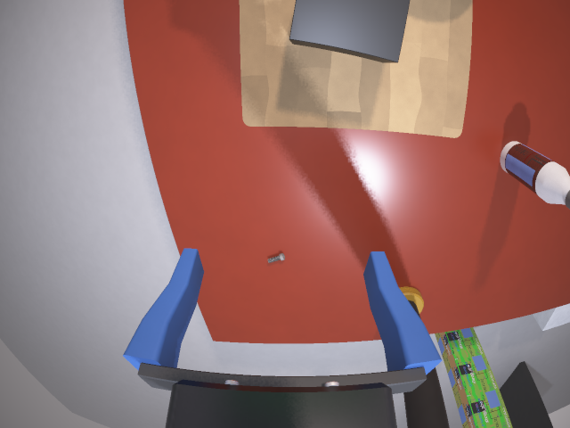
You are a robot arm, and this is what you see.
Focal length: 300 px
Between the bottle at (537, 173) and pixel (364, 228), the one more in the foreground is the bottle at (537, 173).
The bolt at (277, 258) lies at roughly 19.8 inches from the camera.
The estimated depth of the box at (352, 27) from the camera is 10.7 inches.
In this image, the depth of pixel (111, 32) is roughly 35.4 inches.
